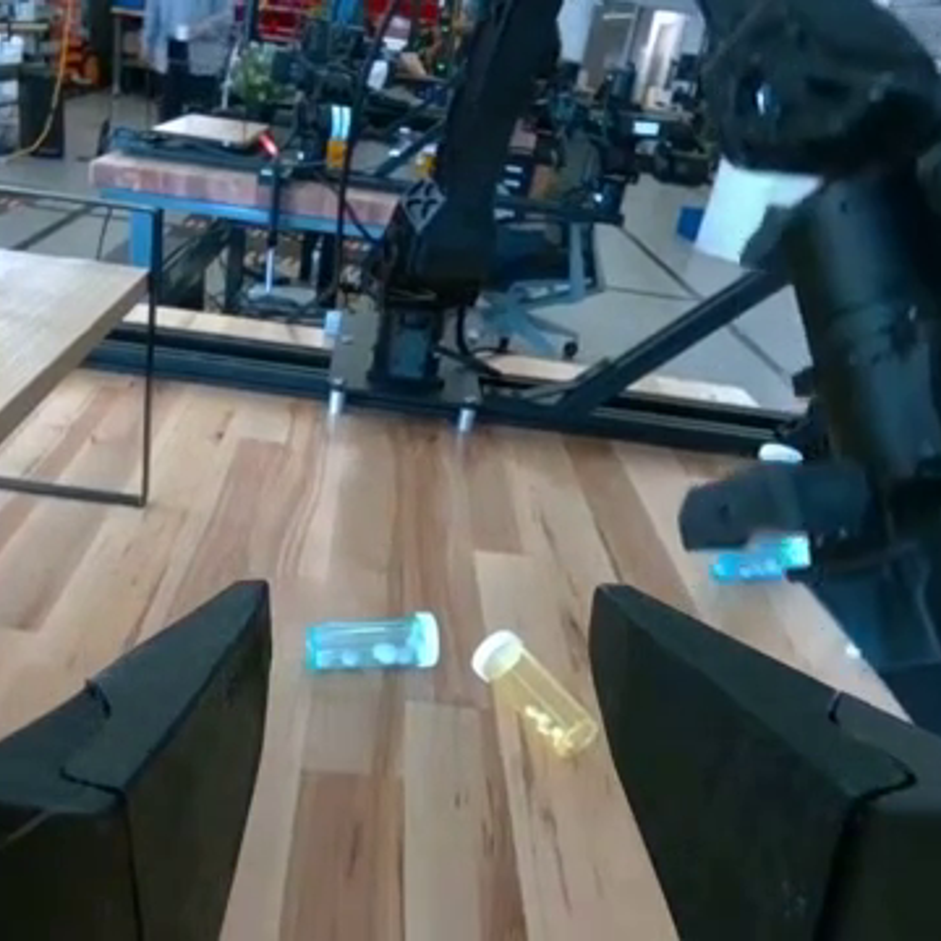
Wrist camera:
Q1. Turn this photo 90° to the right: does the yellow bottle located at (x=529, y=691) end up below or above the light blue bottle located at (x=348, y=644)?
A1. below

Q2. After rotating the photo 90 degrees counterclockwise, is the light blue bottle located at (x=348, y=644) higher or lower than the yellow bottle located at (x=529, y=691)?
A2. lower

